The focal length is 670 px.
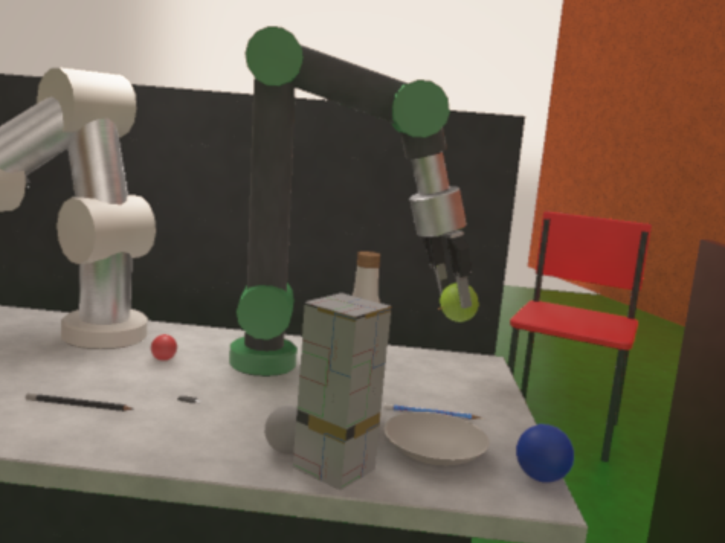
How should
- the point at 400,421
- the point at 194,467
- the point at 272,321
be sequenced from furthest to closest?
the point at 272,321, the point at 400,421, the point at 194,467

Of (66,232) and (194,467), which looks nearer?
(194,467)

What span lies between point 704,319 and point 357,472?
0.737 meters

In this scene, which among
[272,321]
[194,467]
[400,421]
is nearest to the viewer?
[194,467]

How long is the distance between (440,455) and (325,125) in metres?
0.730

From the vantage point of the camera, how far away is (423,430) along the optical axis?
0.908m

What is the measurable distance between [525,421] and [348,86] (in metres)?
0.555

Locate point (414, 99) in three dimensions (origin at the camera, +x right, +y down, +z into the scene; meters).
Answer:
(0.077, -0.254, 0.990)

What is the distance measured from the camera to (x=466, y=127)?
4.345 ft

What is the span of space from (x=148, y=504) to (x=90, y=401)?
28.65 inches

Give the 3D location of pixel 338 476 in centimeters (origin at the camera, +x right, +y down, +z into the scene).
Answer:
(-2.7, 22.7, 75.4)

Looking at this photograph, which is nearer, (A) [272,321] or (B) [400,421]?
(B) [400,421]

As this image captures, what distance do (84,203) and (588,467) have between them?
80.80 inches

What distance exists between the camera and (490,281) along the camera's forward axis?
54.51 inches

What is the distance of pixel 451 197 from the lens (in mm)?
1037

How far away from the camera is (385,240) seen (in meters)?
1.377

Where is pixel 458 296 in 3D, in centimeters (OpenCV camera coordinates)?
(15.3, 4.0, 108.4)

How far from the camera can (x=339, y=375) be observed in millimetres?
736

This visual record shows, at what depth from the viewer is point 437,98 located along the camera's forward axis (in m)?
0.992

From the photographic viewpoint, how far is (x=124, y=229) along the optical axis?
3.623 ft

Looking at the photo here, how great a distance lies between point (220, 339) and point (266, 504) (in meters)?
0.516

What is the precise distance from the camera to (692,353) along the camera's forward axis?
1.221m
